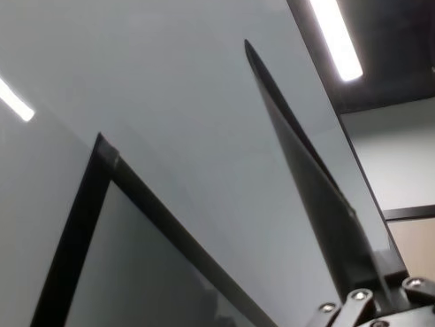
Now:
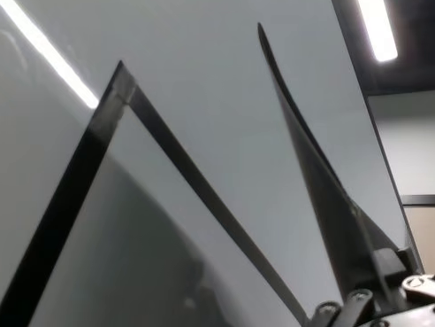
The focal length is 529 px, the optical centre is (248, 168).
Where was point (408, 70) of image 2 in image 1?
[375, 86]
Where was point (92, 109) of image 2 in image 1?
[72, 191]
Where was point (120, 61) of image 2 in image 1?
[99, 133]
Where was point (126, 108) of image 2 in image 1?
[109, 183]
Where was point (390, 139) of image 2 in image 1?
[365, 156]
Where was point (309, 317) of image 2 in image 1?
out of view
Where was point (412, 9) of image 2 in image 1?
[372, 26]
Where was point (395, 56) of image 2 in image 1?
[360, 73]
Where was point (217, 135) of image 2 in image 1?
[205, 192]
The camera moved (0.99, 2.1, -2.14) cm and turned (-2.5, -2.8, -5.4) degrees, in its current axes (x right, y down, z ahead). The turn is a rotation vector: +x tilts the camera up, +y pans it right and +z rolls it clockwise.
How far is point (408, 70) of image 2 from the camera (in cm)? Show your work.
Match in image 1: (375, 86)
Lens distortion: small
Without the rotation = (375, 86) rotated by (2.5, 2.8, 5.4) degrees = (412, 75)
Disparity in y = 75 - 70 = 5 px, too small to triangulate
Estimated depth ~ 253.6 cm
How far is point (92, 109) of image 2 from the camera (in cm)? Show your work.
Match in image 1: (72, 191)
Lens distortion: small
Without the rotation = (72, 191) rotated by (2.5, 2.8, 5.4) degrees = (100, 153)
Disparity in y = 153 - 109 = 44 px
Pixels from centre = 153 - 168 = -15 px
Depth = (focal length * move down - pixels from centre * move ahead) / disparity = (529 * 2.1 - (-15) * (-2.14)) / 44 = (1110.9 - 32.1) / 44 = 1078.8 / 44 = 24.5 cm
